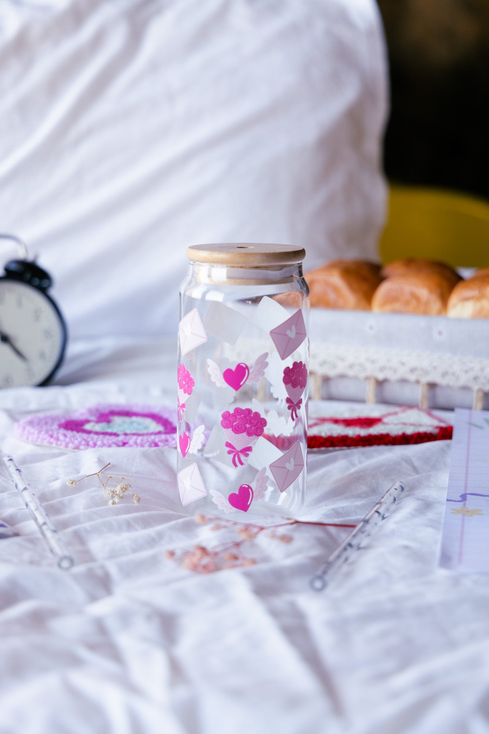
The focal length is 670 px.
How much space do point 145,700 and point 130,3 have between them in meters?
1.26

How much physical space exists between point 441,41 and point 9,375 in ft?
5.72

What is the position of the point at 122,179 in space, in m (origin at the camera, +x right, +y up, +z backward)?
(-0.22, 0.34, -1.21)

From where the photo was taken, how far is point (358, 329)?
92cm

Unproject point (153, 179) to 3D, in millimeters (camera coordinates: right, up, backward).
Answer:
(-166, 343, -1224)

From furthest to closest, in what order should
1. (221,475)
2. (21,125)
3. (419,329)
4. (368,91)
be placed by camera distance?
(368,91), (21,125), (419,329), (221,475)

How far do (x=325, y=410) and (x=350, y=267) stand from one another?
0.83 feet

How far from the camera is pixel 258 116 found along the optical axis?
49.6 inches

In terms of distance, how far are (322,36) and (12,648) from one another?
1300 millimetres

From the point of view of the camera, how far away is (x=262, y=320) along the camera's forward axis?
1.84 feet

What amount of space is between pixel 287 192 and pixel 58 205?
1.38ft

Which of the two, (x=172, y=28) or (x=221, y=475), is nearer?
(x=221, y=475)

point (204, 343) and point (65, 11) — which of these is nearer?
point (204, 343)

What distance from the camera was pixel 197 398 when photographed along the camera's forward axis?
593mm

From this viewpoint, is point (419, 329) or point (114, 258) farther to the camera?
point (114, 258)

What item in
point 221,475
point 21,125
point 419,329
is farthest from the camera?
point 21,125

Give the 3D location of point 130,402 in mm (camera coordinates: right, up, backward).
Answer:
(-152, -47, -891)

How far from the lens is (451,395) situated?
89 cm

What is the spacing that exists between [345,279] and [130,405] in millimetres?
369

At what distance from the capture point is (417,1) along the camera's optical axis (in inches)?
79.0

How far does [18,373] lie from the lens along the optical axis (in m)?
0.97

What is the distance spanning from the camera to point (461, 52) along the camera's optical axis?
6.72 feet

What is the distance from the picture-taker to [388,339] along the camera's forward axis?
905 mm
